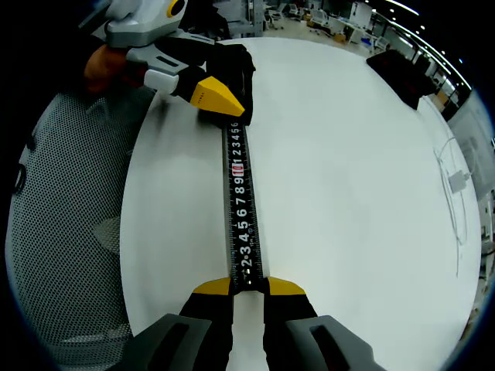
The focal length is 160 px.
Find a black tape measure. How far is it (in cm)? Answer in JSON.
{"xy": [246, 270], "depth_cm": 10.9}
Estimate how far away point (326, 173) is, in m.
0.16
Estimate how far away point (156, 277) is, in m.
0.13
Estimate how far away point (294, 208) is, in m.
0.15
